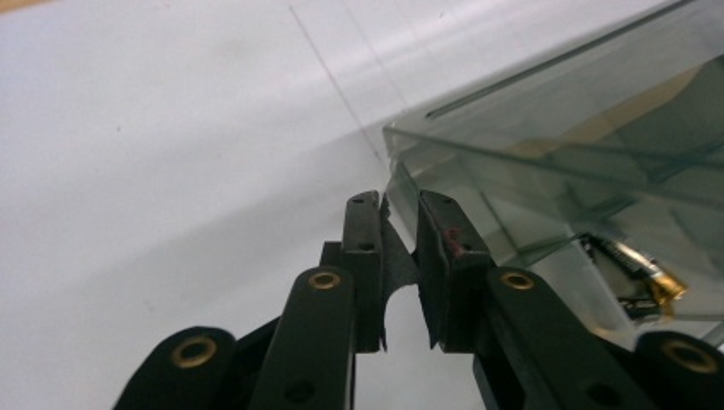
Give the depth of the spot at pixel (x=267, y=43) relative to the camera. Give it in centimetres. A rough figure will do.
Approximately 21 centimetres.
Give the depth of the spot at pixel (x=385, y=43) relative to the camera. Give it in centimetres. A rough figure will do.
Approximately 22 centimetres.
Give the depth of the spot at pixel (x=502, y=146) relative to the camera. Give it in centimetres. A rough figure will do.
Approximately 20 centimetres.
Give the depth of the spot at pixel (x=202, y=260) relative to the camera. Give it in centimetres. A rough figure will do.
Approximately 17 centimetres.
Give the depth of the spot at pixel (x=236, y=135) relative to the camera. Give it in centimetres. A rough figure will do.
Approximately 19 centimetres.
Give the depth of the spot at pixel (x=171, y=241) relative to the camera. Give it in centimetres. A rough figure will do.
Approximately 17 centimetres.
